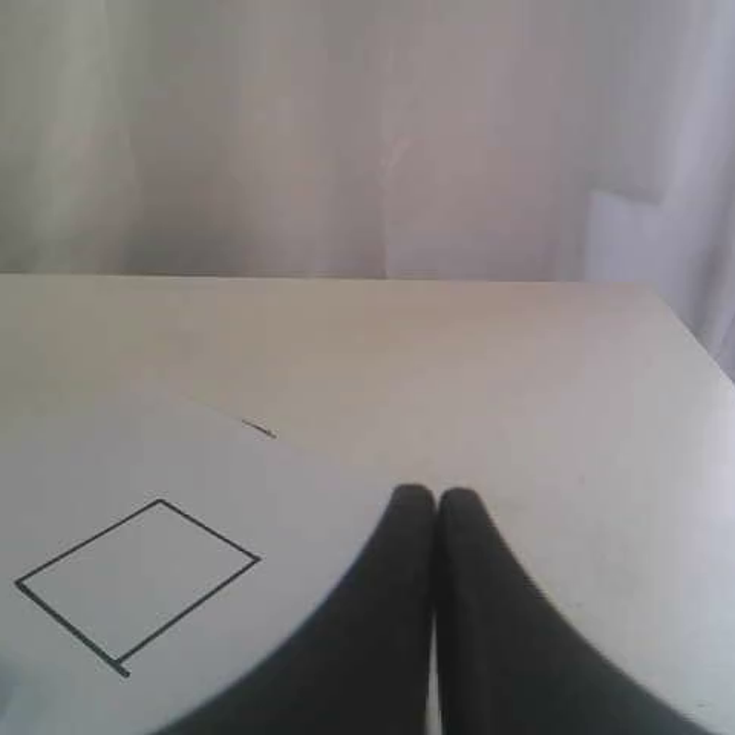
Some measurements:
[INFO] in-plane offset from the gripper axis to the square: left 151 mm and down 174 mm
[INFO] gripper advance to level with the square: 206 mm
